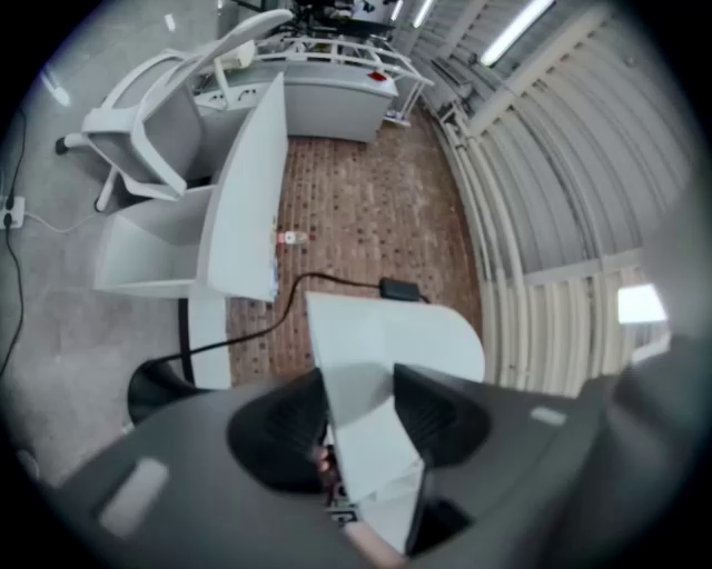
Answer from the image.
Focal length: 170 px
The range from the camera to the point at x=431, y=152 is 1.58 m.
In camera coordinates, the point at x=504, y=332 has a depth of 1.14 m.
The estimated depth of the point at x=456, y=205 from the camera is 1.53 m.
The distance from the camera to the point at x=272, y=268 is 0.81 m.
The point at x=389, y=239 sits 1.27 m from the camera.
The image puts the point at x=475, y=312 at a depth of 1.40 m.
The segment joining the point at x=456, y=205 and the point at x=389, y=239 has a length of 0.97 m.
The distance from the camera to the point at x=234, y=280 is 0.43 m.
